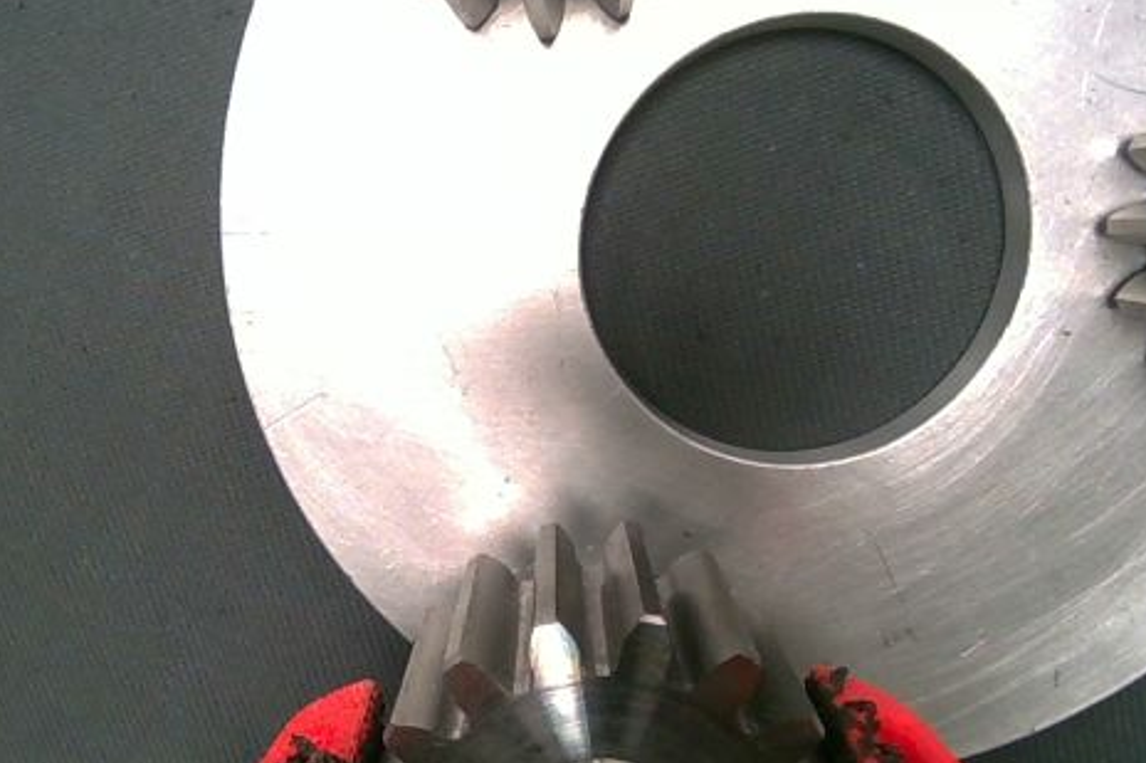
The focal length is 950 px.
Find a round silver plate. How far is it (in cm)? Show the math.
Location: (1003, 554)
Endpoints: (230, 313), (1125, 313)
Span in the image = 1125 - 230 = 895 px
True span: about 10.5 cm
Depth = focal length * true span / span in the image = 950 * 10.5 / 895 = 11.1 cm
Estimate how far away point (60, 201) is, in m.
0.121
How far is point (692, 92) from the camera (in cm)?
11.2
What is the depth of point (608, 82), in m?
0.109
